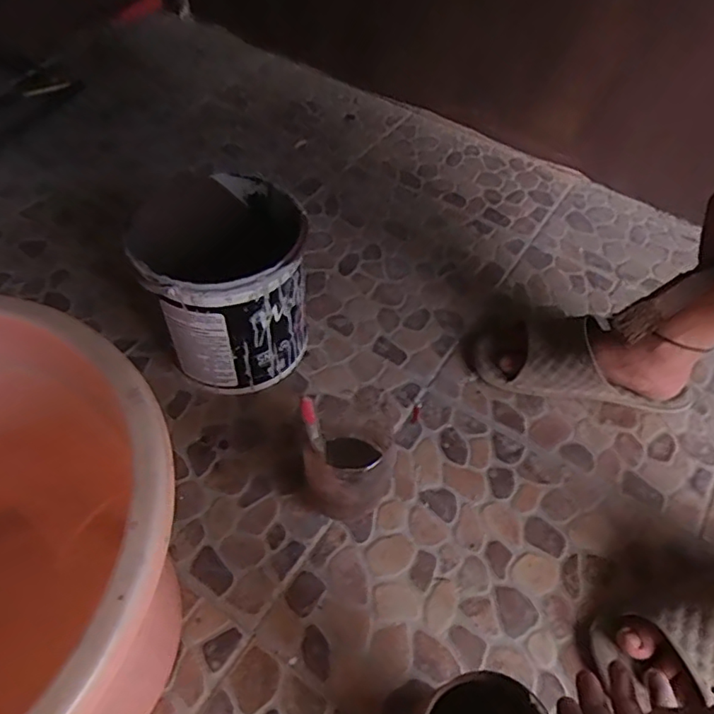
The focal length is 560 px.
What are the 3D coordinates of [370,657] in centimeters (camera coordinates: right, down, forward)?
(1.3, 27.6, 51.3)

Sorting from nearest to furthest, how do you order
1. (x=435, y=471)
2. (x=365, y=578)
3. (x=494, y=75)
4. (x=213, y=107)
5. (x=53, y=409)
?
(x=53, y=409) → (x=365, y=578) → (x=435, y=471) → (x=494, y=75) → (x=213, y=107)

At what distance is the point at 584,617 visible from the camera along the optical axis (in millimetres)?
540

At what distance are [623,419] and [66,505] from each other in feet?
2.022

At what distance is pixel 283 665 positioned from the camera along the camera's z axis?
1.655 feet

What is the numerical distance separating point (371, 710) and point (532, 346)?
16.67 inches

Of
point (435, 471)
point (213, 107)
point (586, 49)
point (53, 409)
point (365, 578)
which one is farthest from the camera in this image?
point (213, 107)

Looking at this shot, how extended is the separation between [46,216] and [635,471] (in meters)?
0.918

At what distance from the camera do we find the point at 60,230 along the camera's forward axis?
0.865m

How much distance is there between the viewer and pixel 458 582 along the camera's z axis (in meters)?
0.555

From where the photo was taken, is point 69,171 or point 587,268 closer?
point 587,268

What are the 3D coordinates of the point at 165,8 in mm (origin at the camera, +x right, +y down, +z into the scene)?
(-455, -828, 1326)

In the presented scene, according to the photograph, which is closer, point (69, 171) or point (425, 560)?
point (425, 560)

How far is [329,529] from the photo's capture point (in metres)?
0.581

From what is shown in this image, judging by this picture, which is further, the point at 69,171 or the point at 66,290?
the point at 69,171

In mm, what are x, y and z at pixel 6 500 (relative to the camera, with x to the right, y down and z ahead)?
(-306, 126, 488)

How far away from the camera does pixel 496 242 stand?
880 millimetres

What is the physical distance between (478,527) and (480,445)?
0.100 meters

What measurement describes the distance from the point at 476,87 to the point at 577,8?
7.85 inches

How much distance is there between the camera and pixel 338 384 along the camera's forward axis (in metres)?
0.694

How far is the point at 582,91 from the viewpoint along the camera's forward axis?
93.3 cm

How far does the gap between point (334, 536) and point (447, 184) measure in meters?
0.659

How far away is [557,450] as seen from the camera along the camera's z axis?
65.3 centimetres
